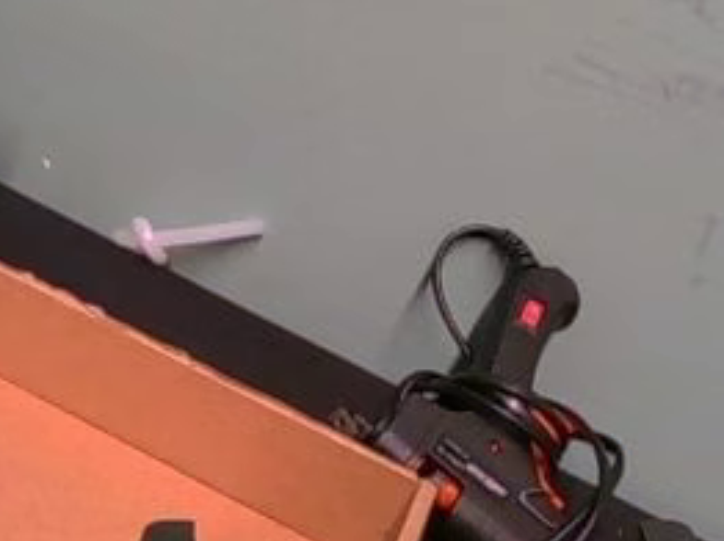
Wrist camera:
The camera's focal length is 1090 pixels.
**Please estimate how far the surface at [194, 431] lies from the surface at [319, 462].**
0.042 m

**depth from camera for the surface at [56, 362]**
0.354 m

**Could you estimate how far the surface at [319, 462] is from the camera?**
0.339 m

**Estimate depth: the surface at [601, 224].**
0.395 m

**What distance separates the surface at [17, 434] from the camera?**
0.344 m

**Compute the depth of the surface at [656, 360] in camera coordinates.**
0.407 m

